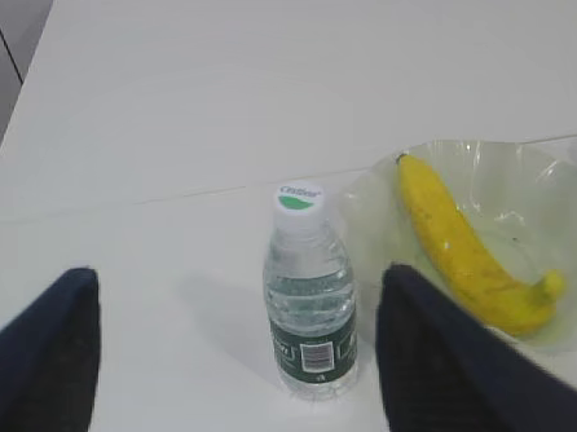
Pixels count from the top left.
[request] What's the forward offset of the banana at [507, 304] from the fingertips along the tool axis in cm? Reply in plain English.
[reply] 26.5 centimetres forward.
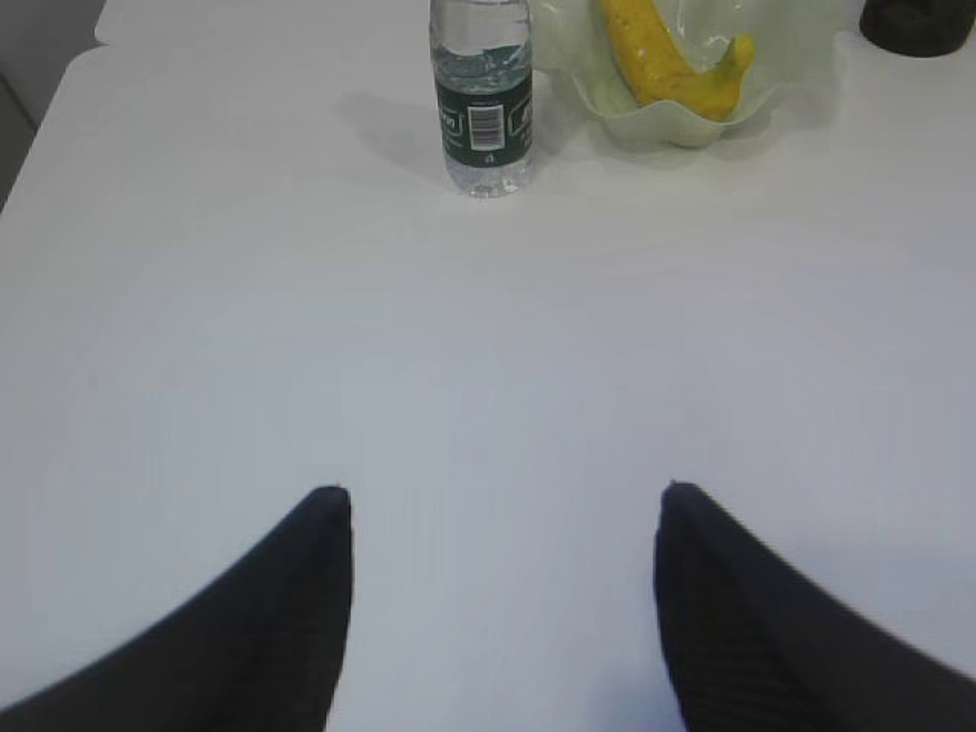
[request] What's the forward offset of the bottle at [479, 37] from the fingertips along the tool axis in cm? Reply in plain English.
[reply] 33.8 centimetres forward.
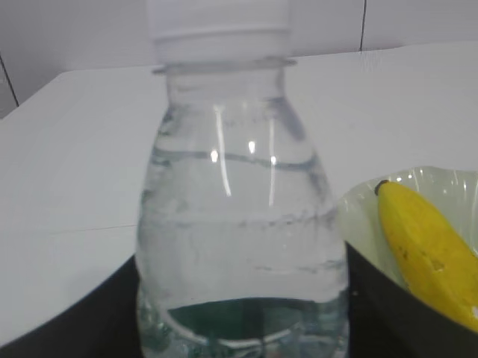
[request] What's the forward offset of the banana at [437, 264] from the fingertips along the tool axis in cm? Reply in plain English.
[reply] 6.8 centimetres forward.
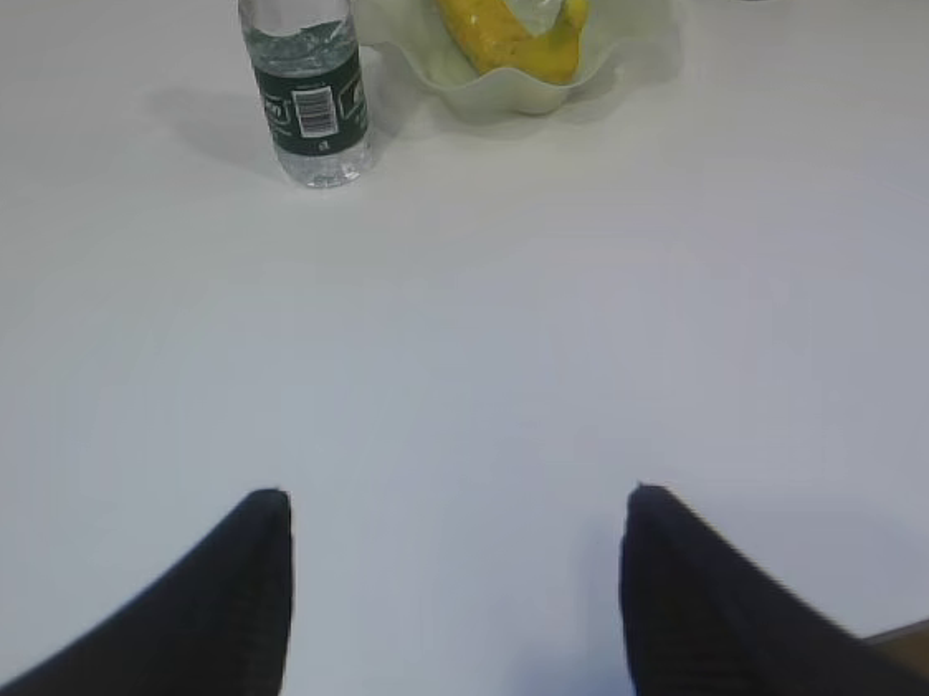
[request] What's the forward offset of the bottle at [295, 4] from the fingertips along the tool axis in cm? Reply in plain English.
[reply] 33.2 centimetres forward.
